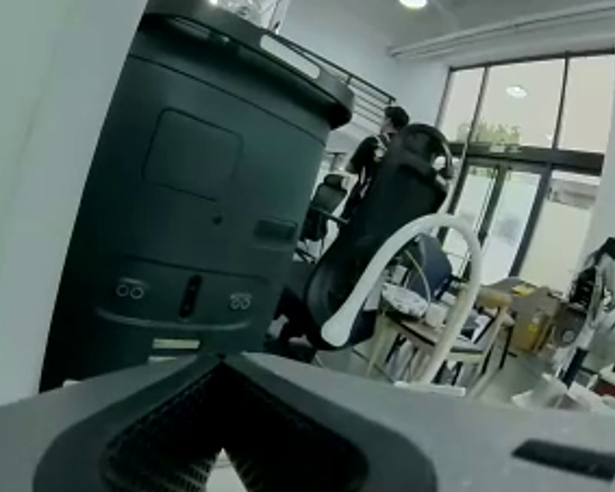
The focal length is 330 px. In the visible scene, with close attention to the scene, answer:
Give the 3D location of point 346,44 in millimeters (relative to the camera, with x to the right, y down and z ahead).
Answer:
(888, -3731, 5575)

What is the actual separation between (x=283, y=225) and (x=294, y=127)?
204 millimetres

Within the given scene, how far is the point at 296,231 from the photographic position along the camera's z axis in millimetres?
744

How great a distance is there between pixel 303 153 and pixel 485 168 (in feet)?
18.867

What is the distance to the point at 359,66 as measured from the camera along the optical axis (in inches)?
230.72

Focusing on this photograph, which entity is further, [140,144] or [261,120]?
[261,120]

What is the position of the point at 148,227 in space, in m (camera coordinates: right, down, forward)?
(-0.260, -0.026, 0.498)

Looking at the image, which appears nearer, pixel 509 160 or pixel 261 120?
pixel 261 120

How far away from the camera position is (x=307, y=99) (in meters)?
0.614

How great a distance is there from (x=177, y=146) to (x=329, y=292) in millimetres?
783

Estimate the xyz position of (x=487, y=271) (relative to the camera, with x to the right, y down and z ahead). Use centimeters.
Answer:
(283.9, 44.1, 513.2)

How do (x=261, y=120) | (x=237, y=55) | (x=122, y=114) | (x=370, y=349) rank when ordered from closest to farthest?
(x=122, y=114)
(x=237, y=55)
(x=261, y=120)
(x=370, y=349)

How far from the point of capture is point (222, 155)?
21.24 inches

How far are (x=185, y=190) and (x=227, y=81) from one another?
7.96 inches

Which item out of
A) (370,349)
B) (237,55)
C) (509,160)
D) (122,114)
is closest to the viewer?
(122,114)

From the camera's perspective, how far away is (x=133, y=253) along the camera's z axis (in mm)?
496

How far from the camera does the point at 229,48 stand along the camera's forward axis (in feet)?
1.556

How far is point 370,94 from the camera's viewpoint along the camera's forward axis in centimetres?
621.0

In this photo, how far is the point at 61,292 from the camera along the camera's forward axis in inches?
17.65

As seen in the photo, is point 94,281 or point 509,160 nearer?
point 94,281

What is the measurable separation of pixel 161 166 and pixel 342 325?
14.19 inches

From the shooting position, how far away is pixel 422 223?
0.378 m

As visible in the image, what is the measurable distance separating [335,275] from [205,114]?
0.763 metres
